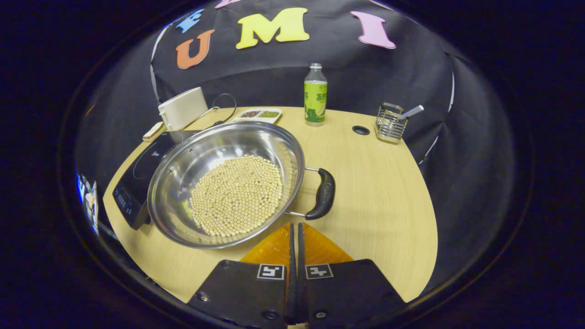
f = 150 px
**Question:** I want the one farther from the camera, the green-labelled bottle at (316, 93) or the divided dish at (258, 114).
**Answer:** the divided dish

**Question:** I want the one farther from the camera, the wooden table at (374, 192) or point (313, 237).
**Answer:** the wooden table at (374, 192)

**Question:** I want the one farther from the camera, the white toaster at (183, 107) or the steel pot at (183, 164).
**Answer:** the white toaster

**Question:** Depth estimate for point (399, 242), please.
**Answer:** 15.3 cm

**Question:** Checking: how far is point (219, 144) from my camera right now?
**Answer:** 28.3 cm

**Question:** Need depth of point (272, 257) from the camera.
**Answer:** 8.4 cm

